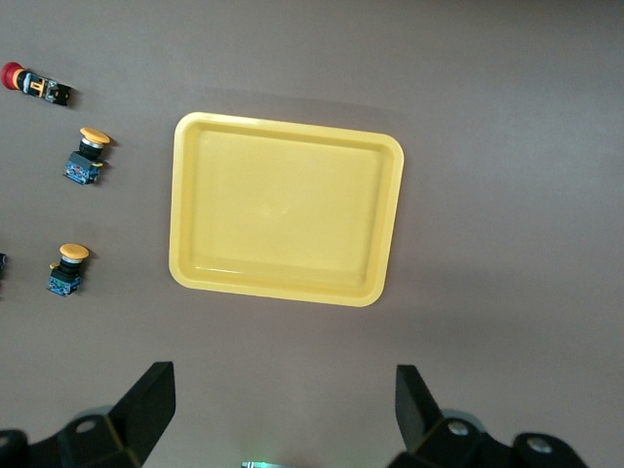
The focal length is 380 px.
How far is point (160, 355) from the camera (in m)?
0.64
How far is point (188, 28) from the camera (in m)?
0.54
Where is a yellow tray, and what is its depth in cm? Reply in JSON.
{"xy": [282, 210], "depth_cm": 59.2}
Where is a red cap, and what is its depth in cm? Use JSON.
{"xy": [35, 86], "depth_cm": 52.4}
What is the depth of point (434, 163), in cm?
57.7
